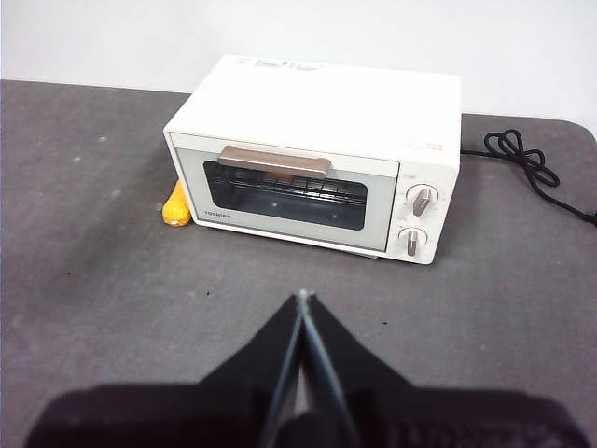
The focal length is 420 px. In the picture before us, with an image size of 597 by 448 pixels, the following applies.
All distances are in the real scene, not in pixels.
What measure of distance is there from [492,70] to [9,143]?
37.82 inches

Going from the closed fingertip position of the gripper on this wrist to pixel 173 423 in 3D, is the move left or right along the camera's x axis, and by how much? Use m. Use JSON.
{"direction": "left", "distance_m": 0.016}

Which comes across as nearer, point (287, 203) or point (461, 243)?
point (287, 203)

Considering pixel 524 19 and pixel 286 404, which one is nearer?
pixel 286 404

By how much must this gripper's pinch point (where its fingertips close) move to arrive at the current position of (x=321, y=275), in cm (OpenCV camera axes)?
(2.3, 5.1, 47.5)

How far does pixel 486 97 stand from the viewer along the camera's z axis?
85.3cm

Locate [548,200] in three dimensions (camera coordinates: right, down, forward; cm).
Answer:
(40.1, -3.7, 70.1)

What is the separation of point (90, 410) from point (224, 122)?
49.9cm

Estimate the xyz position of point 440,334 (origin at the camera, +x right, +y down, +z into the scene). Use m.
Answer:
(0.174, 0.144, 0.543)

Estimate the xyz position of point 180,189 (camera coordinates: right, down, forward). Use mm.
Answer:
(-202, -54, 680)

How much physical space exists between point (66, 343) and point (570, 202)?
0.784m

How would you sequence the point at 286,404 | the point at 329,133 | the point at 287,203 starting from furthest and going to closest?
the point at 287,203 → the point at 329,133 → the point at 286,404

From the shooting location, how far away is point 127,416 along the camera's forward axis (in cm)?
5.2

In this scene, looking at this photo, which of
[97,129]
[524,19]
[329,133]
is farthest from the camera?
[97,129]

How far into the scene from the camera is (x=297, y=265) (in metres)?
0.623

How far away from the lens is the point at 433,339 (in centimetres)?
53.9

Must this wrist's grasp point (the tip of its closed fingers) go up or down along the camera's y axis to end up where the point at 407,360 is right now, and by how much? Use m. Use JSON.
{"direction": "down", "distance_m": 0.144}

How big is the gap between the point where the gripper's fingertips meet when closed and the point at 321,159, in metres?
0.374

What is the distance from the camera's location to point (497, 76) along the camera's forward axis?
2.671 ft

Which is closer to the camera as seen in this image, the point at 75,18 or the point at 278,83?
the point at 278,83

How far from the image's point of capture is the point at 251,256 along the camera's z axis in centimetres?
63.7

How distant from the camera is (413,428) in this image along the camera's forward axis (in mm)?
53

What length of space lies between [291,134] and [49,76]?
81.7 cm

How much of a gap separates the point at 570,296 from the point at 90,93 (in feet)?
3.355

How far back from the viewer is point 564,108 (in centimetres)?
84.2

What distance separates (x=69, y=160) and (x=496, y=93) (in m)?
0.843

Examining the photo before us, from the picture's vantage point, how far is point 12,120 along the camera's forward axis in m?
0.903
